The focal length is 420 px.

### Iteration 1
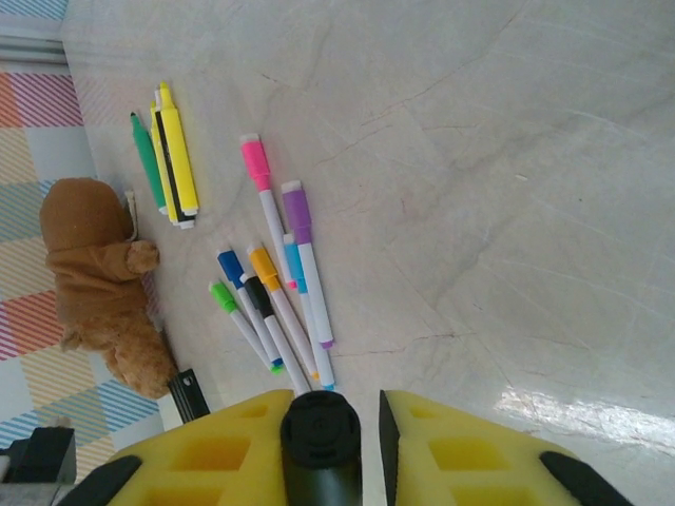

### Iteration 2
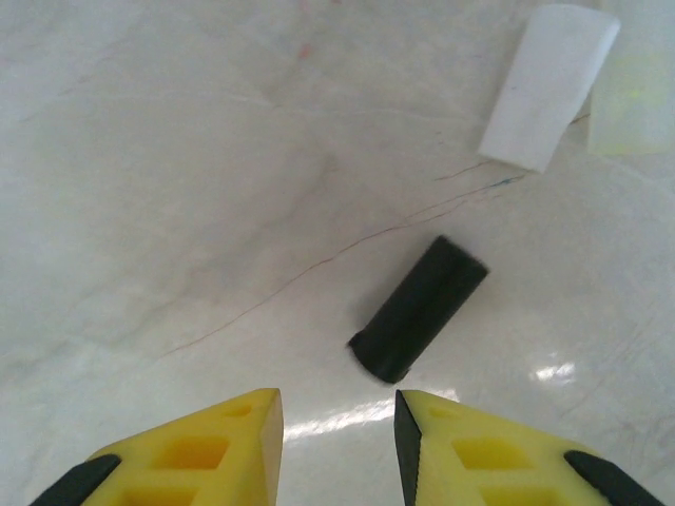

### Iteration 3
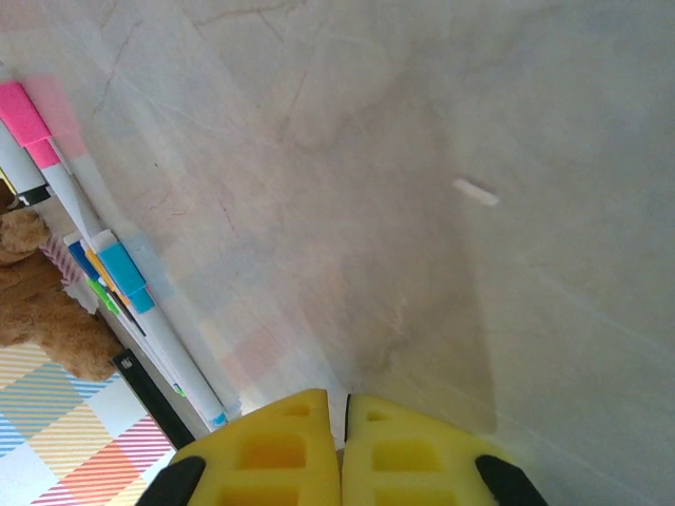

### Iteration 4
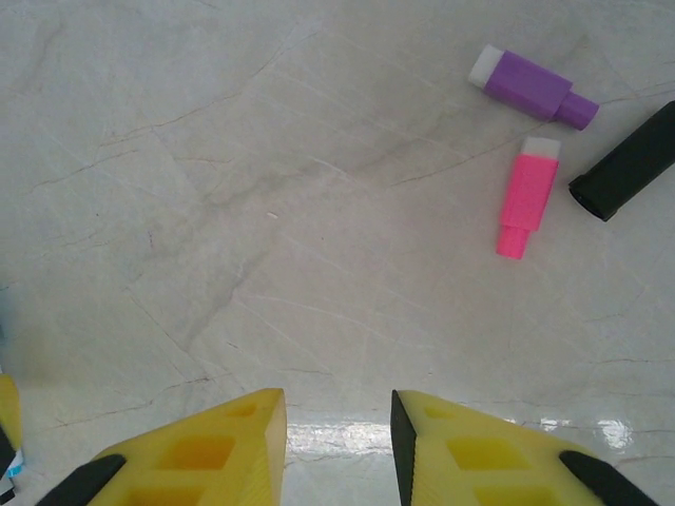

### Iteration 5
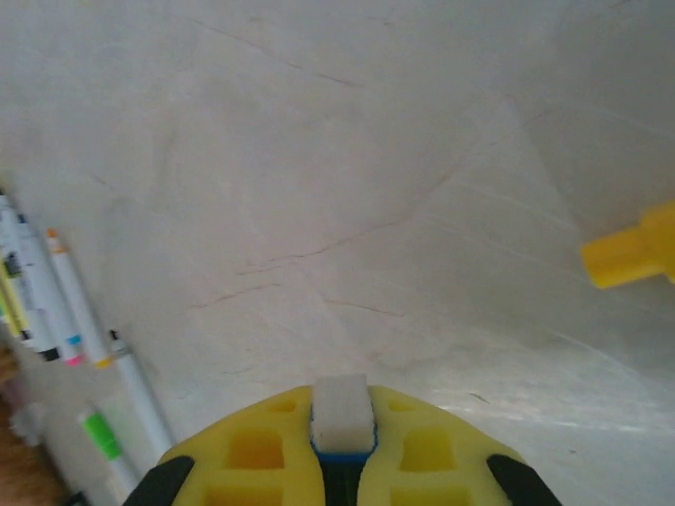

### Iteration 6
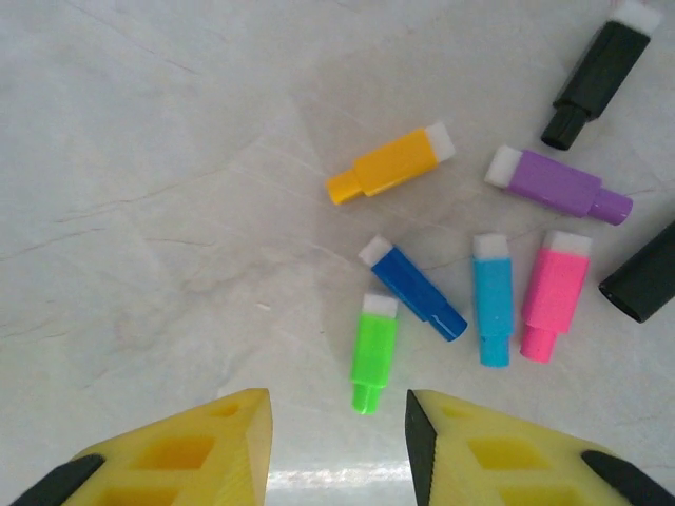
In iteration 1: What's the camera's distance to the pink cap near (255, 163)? Approximately 0.289 m
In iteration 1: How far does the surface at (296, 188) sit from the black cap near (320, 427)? Approximately 0.208 m
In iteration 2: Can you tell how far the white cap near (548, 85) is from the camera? Approximately 0.082 m
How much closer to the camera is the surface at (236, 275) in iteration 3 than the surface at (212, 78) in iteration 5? 0.021 m
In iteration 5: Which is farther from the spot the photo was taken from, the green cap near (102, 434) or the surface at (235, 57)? The green cap near (102, 434)
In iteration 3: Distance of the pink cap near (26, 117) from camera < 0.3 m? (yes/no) Yes
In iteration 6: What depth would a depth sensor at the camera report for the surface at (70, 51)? Approximately 0.153 m
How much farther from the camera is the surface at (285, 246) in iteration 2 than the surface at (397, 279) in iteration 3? 0.050 m
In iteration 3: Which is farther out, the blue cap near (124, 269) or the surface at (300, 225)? The blue cap near (124, 269)
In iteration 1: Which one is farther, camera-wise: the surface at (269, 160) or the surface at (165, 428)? The surface at (165, 428)
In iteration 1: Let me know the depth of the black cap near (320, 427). Approximately 0.075 m
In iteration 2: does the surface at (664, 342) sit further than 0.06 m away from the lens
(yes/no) Yes
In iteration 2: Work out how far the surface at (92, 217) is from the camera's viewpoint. Approximately 0.117 m
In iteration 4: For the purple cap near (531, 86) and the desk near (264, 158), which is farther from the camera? The desk
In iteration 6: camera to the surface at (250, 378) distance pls Approximately 0.156 m
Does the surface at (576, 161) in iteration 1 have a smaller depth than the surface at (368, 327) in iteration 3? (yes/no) No
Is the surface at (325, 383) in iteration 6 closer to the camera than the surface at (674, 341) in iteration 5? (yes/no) No
